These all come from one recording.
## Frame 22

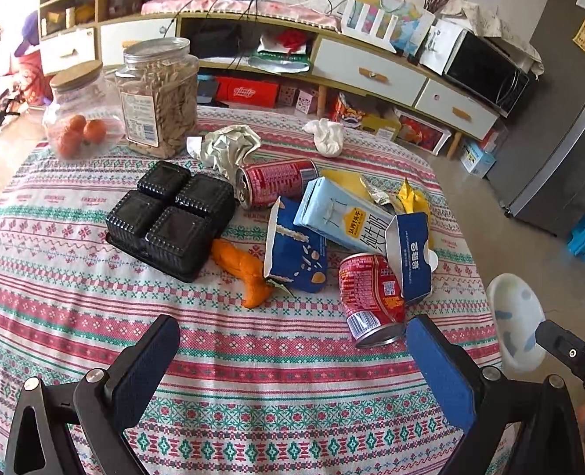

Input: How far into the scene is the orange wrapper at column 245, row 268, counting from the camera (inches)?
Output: 9.4 inches
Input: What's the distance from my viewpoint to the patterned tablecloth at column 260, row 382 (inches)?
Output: 8.0 inches
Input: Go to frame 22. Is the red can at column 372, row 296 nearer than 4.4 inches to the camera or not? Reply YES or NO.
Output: NO
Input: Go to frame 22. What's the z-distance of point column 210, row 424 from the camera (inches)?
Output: 6.7 inches
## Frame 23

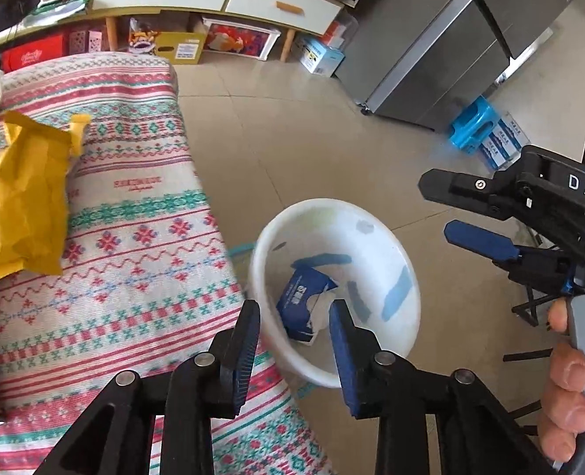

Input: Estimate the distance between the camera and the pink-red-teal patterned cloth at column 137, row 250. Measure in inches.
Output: 6.5 inches
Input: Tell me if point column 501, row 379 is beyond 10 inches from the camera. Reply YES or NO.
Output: YES
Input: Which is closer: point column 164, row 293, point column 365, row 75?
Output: Point column 164, row 293
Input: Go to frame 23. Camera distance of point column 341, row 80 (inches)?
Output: 47.1 inches
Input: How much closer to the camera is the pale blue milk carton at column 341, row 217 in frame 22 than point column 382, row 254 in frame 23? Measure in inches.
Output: 2.5 inches
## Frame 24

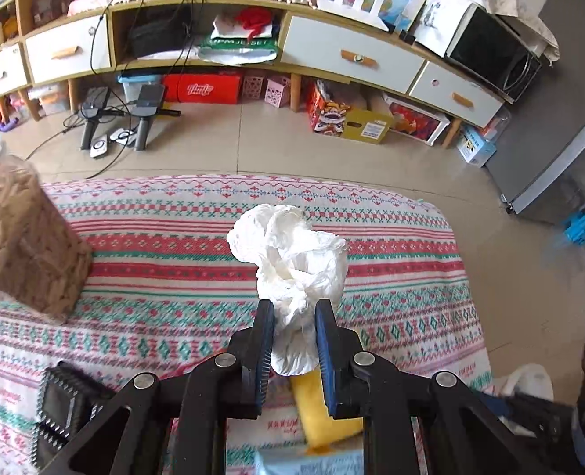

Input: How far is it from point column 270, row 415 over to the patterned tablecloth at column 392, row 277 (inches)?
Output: 7.3 inches
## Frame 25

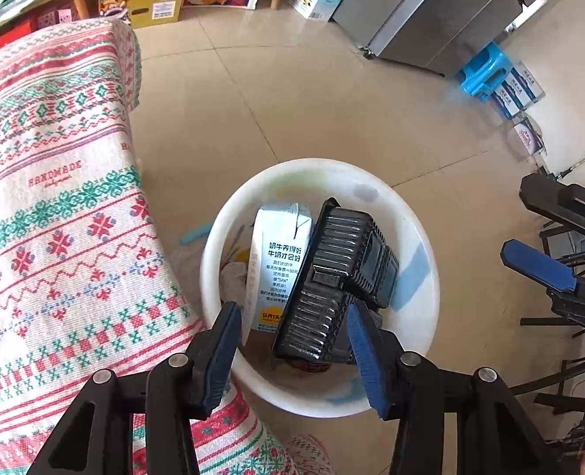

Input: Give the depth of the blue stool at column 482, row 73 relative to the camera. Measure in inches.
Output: 48.9 inches
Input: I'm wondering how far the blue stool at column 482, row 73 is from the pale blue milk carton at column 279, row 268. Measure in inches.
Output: 80.0 inches
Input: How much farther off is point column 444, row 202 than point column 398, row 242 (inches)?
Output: 22.6 inches
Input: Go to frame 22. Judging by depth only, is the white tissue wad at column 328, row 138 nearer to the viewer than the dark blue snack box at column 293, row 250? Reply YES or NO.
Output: NO
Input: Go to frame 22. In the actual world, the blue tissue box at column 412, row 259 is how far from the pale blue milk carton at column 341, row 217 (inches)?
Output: 3.4 inches
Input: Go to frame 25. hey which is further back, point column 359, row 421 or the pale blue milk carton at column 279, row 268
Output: Point column 359, row 421
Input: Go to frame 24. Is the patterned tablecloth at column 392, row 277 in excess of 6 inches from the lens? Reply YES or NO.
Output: YES
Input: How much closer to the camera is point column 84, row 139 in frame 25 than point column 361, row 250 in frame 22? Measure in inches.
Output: 5.2 inches
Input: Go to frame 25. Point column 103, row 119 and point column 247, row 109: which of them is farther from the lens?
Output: Point column 247, row 109
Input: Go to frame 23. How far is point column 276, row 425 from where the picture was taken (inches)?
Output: 6.0 inches
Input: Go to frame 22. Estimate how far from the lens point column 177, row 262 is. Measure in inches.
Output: 8.7 inches
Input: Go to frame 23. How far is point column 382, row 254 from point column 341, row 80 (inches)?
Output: 47.7 inches
